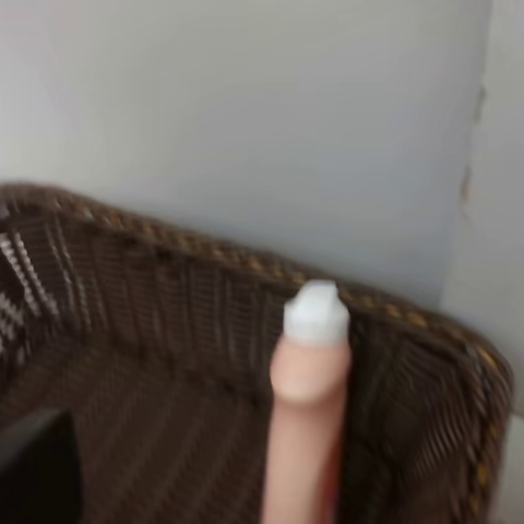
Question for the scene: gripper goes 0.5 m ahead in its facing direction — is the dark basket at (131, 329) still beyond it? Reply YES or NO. NO
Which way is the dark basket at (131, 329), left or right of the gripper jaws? left
